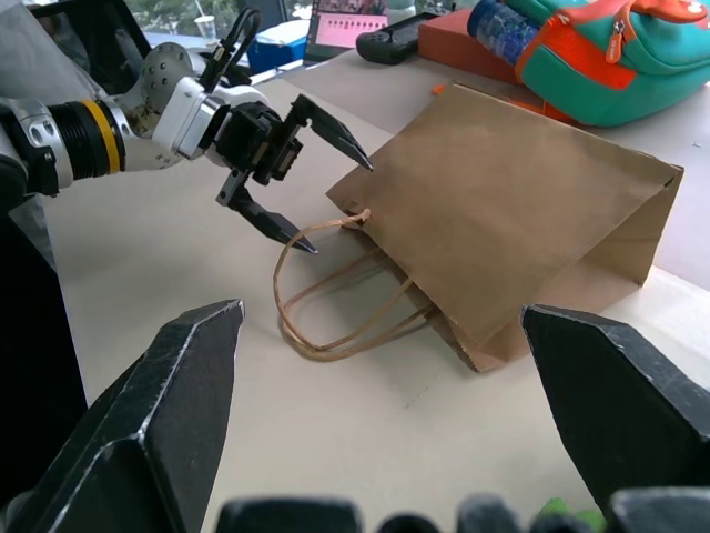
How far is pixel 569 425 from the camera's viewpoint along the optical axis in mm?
84

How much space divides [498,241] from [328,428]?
0.151m

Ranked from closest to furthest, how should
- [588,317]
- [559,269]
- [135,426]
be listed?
[135,426] → [588,317] → [559,269]

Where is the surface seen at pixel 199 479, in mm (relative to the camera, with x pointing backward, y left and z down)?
(-71, 25, 35)

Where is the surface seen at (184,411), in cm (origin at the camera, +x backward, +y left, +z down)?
(-6.7, 2.5, 2.2)

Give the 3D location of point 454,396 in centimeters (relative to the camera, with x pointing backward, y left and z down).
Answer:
(-26.2, -6.4, 7.8)

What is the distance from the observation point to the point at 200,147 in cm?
30.5

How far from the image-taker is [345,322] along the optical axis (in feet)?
1.047

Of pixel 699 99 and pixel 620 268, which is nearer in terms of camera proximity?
pixel 620 268

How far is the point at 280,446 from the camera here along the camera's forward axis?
25.5 cm

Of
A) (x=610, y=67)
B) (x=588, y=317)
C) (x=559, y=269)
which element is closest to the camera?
(x=588, y=317)

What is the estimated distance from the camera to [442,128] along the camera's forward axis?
1.108 ft

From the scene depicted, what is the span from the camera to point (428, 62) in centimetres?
67.0

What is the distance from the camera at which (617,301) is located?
0.956ft

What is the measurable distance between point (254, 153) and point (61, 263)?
26.0cm

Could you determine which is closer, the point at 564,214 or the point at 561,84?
the point at 564,214

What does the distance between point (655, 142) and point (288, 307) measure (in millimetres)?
386

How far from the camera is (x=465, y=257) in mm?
270

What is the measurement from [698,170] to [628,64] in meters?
0.114

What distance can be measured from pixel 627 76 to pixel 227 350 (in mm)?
464

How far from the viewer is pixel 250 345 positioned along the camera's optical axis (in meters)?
0.315

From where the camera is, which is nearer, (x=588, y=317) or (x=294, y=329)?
(x=588, y=317)

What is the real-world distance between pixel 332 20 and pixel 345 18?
0.036 meters
